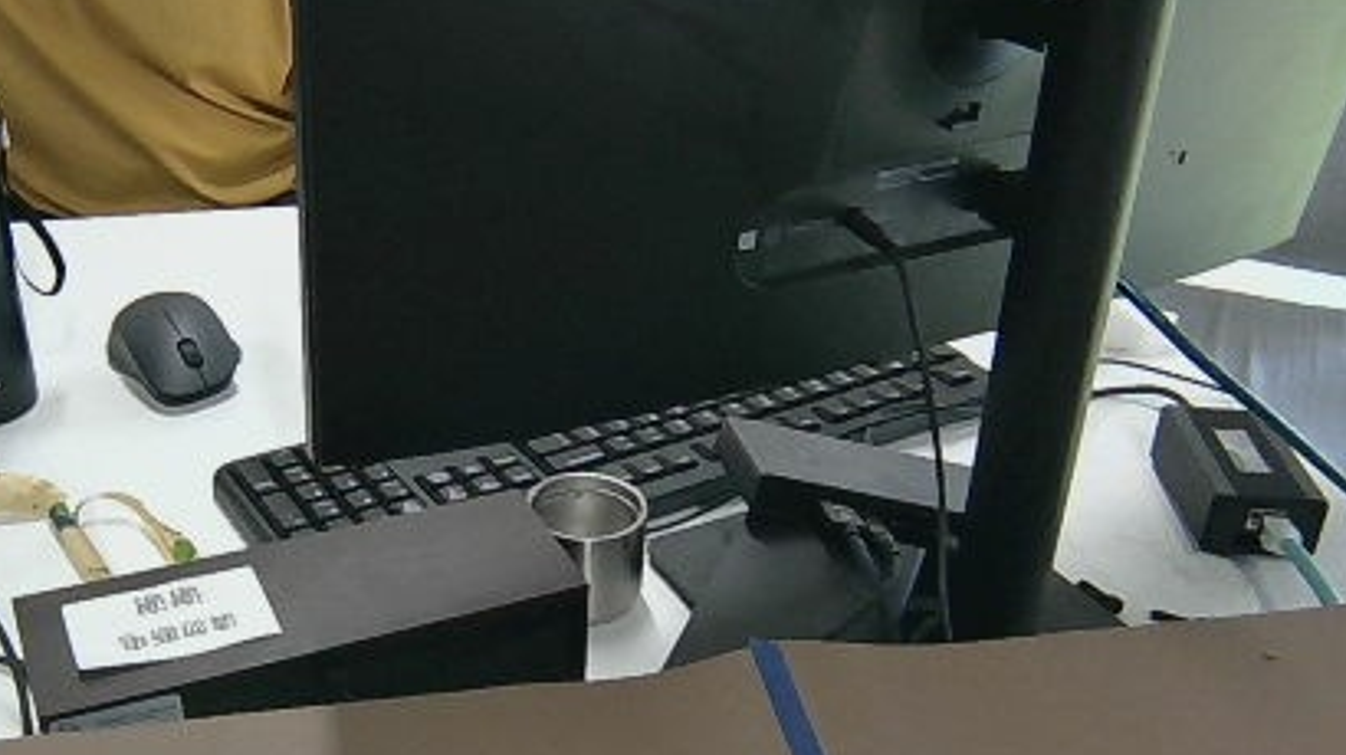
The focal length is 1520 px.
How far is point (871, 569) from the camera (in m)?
0.680
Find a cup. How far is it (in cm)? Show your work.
Location: (592, 513)
Endpoints: (573, 473), (636, 599)
Apparent size = sqrt((636 - 573)^2 + (599 - 473)^2) = 141 px
Real size ≈ 6.7 cm
Distance from the camera = focal length * real size / apparent size = 1520 * 6.7 / 141 = 72.2 cm
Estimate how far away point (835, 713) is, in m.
0.509
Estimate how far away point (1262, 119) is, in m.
0.689
